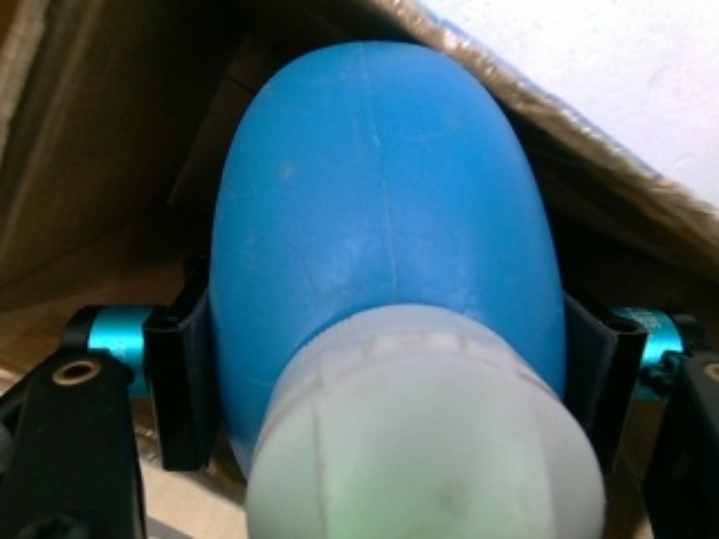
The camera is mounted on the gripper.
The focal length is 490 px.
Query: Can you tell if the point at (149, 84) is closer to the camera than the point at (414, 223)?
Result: No
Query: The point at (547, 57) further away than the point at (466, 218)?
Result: Yes
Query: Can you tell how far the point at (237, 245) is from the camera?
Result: Depth: 7.9 cm.
